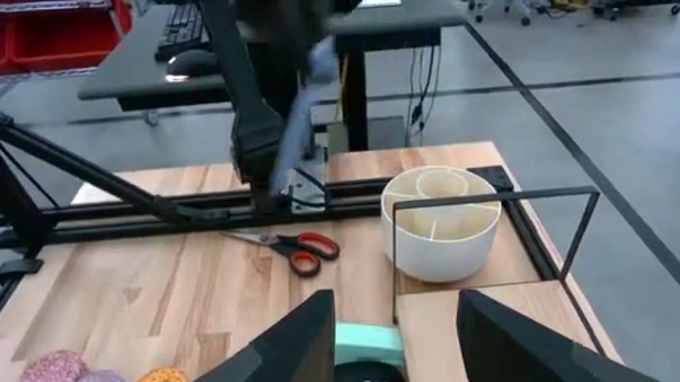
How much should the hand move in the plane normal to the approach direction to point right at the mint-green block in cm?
Left 0.3 cm; down 20.8 cm
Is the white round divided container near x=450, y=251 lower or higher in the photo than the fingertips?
Higher
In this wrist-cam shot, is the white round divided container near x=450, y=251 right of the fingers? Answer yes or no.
Yes
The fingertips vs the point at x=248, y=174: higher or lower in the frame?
Lower
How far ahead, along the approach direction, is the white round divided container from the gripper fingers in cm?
Around 38.1 cm
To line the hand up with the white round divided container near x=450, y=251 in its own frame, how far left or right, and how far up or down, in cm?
Right 10.0 cm; down 14.1 cm
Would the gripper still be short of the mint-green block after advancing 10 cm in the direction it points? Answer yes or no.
Yes
